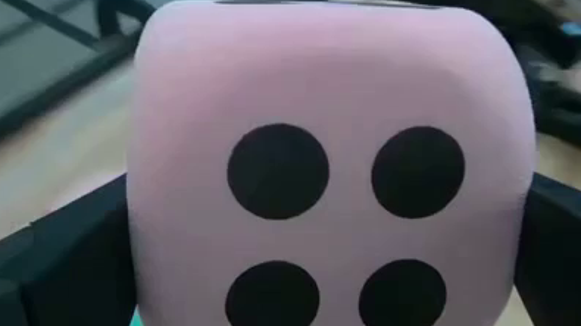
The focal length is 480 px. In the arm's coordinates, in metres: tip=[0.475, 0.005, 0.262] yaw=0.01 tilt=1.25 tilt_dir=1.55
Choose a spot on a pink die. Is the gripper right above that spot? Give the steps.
Pink die: at (331, 154)
Where the gripper would land: (328, 185)
Offset right in the picture ≈ -0.005 m
Offset up in the picture ≈ -0.017 m, after correcting for the viewing angle (in raw pixels, the point is above the landing spot)
Picture right, in the arm's axes = (cos(yaw), sin(yaw)) = (cos(0.01), sin(0.01)) = (1.000, 0.010)
Picture up, in the arm's axes = (-sin(yaw), cos(yaw)) = (-0.010, 1.000)
Move = offset right × picture right + offset up × picture up = -0.005 × (1.000, 0.010) + (-0.017) × (-0.010, 1.000) = (-0.005, -0.017) m
Goal = tip + move = (0.475, 0.005) + (-0.005, -0.017) = (0.470, -0.012) m
Distance to move = √((-0.005)² + (-0.017)²) = 0.018 m
Lined up (within 0.02 m)? 0.018 < 0.02, so yes
